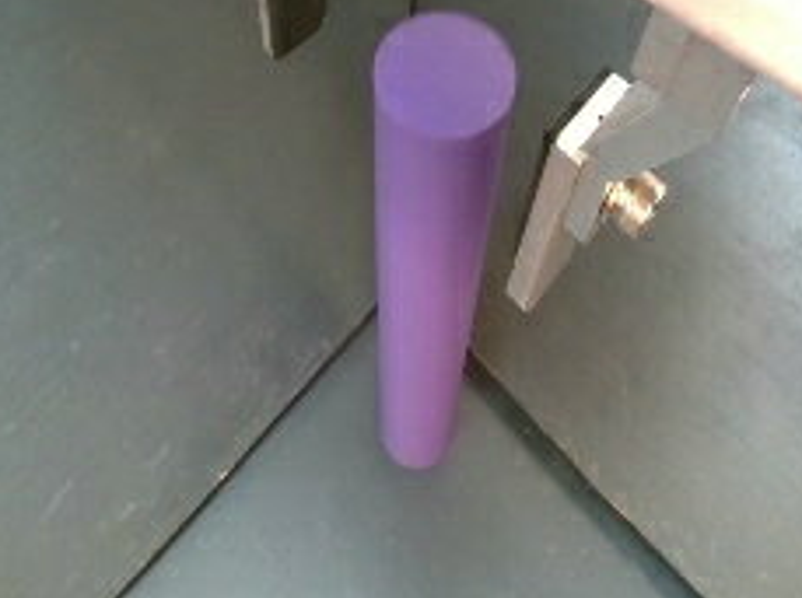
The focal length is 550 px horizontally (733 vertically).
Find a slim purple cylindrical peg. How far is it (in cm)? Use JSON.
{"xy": [446, 85], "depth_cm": 12.1}
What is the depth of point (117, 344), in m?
0.204
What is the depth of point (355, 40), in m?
0.250
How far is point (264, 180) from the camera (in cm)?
23.1
